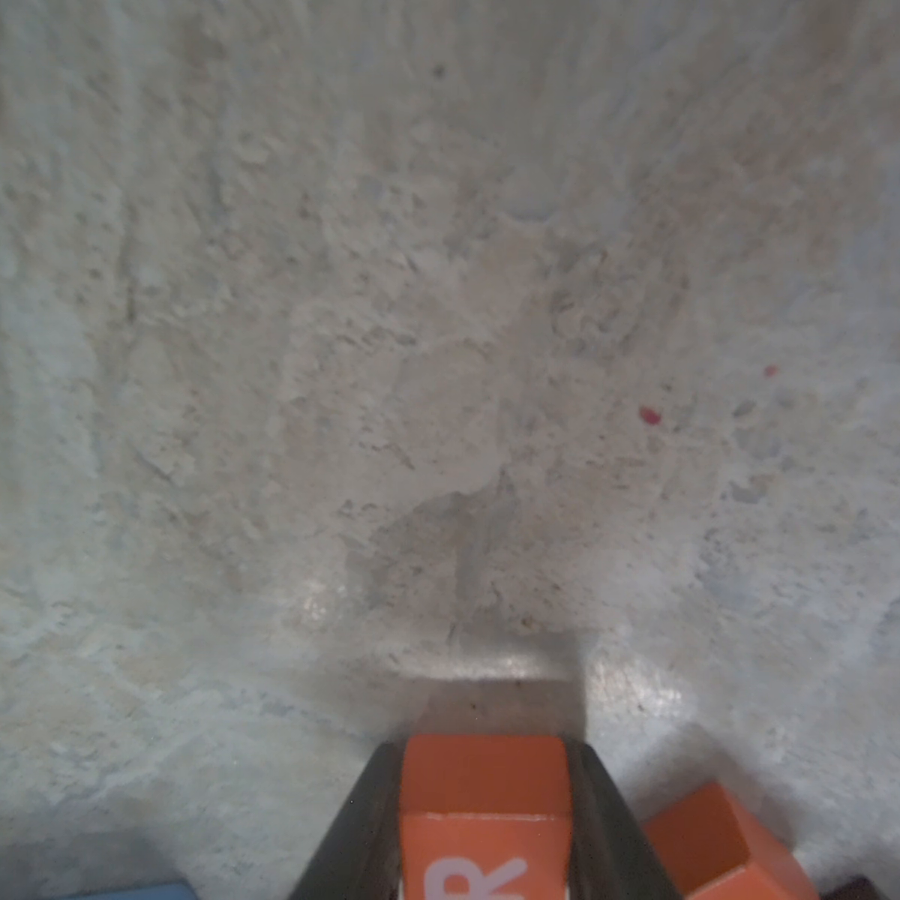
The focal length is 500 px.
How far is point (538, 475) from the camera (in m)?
0.07
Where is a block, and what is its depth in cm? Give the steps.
Pixel: (483, 785)
Opposite edges: (400, 817), (571, 817)
Span in pixels = 571 − 400 = 171 px
Real span ≈ 2.6 cm
Depth = focal length × real span ÷ span in pixels = 500 × 2.6 ÷ 171 = 7.6 cm
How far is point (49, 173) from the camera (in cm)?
6.2
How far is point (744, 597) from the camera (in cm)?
8.2
